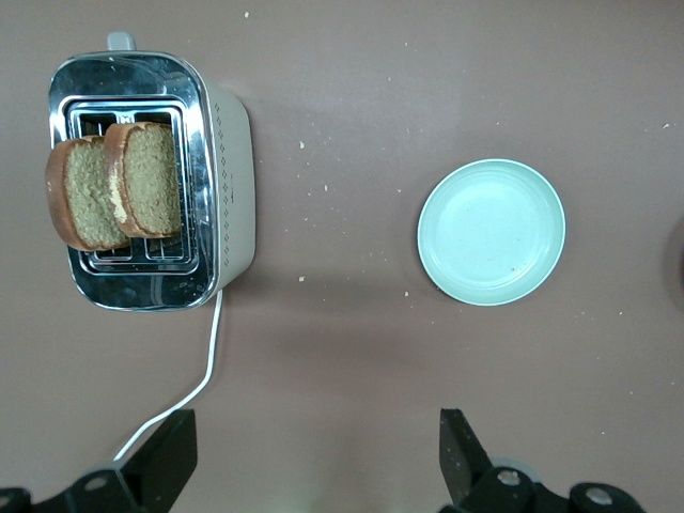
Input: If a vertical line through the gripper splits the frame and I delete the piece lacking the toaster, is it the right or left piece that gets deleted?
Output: right
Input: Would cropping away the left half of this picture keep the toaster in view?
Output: no
